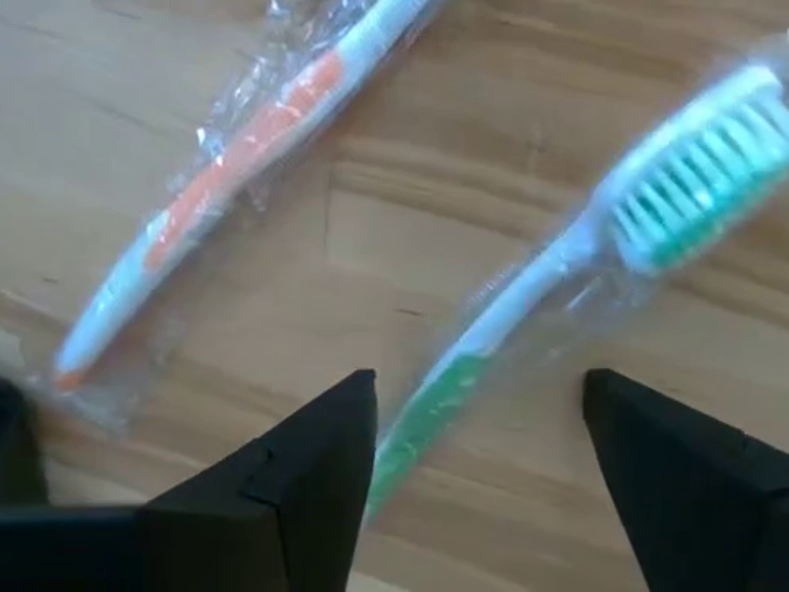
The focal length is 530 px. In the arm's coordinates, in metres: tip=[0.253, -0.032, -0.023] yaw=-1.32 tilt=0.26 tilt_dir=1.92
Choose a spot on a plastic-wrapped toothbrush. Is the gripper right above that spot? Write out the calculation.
Plastic-wrapped toothbrush: pixel (689, 183)
Spot straight below the gripper: (493, 387)
Error right in the image ≈ 0.029 m
Error up in the image ≈ 0.044 m
Image right, in the arm's axes = (cos(yaw), sin(yaw)) = (cos(-1.32), sin(-1.32)) = (0.248, -0.969)
Image up, in the arm's axes = (-sin(yaw), cos(yaw)) = (0.969, 0.248)
Move = error right * image right + error up * image up = 0.029 * (0.248, -0.969) + 0.044 * (0.969, 0.248) = (0.050, -0.017) m
Target = tip + move = (0.253, -0.032) + (0.050, -0.017) = (0.303, -0.049) m
Distance to move = sqrt(0.050^2 + (-0.017)^2) = 0.053 m
Lined up (within 0.02 m)? 0.053 >= 0.02, so no
